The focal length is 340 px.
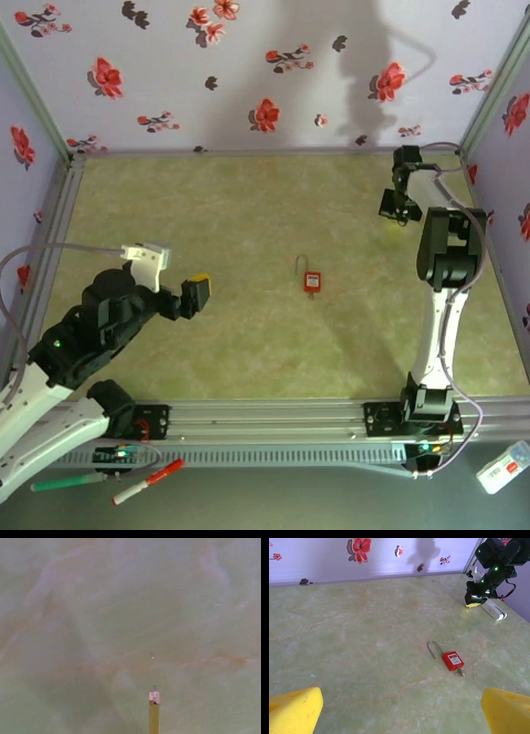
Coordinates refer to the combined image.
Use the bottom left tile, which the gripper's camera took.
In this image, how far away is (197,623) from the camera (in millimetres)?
93

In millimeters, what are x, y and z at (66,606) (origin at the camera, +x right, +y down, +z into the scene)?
(-17, -8, 93)

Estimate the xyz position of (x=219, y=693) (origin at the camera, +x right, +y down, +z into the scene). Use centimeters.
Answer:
(2.5, 1.6, 9.4)

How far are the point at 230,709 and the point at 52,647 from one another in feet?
0.172

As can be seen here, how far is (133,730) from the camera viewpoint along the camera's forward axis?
3.73 inches

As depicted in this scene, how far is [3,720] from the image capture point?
9.5 cm

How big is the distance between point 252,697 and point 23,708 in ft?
0.212

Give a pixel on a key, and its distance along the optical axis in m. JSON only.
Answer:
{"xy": [153, 729], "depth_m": 0.095}

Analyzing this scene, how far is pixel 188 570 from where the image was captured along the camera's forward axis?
93 mm

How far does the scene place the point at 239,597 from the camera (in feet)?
0.304

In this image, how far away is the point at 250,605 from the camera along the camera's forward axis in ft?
0.304

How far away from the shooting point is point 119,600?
93 mm

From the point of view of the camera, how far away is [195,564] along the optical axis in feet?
0.303

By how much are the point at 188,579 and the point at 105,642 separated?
28 mm
